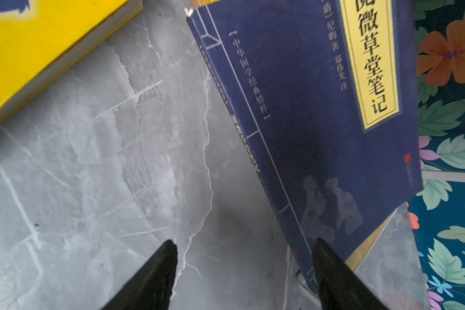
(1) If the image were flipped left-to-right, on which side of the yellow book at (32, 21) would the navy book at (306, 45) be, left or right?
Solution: Left
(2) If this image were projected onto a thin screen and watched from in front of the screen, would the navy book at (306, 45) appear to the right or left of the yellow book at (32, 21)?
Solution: Right
